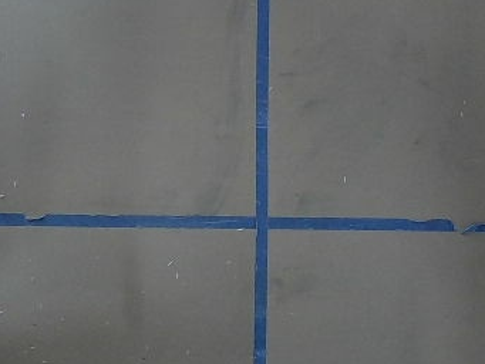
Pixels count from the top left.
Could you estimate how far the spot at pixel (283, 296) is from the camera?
approximately 52.7 cm

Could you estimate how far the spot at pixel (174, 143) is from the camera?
approximately 52.8 cm

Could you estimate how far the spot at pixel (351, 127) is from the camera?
approximately 54.2 cm

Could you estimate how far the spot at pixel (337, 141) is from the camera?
approximately 54.0 cm

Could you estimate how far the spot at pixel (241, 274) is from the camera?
approximately 52.5 cm

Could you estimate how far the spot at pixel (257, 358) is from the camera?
approximately 52.2 cm

